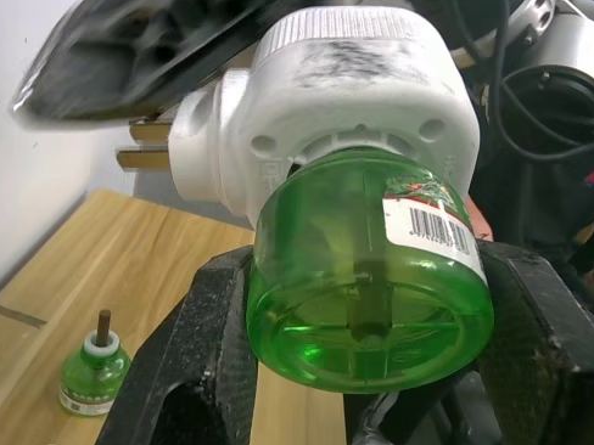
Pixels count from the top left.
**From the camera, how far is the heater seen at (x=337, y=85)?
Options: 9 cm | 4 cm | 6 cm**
9 cm

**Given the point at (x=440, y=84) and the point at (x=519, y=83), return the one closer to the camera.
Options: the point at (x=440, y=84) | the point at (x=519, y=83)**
the point at (x=440, y=84)

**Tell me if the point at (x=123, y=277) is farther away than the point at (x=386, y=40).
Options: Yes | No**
Yes

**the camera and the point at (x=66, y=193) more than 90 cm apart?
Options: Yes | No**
No

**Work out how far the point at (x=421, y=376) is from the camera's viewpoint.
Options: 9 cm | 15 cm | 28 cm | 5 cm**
9 cm

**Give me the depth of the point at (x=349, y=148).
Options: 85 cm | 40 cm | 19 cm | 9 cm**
9 cm

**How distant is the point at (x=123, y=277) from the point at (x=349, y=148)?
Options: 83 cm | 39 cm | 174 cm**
39 cm

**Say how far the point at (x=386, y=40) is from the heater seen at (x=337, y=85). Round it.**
2 cm.

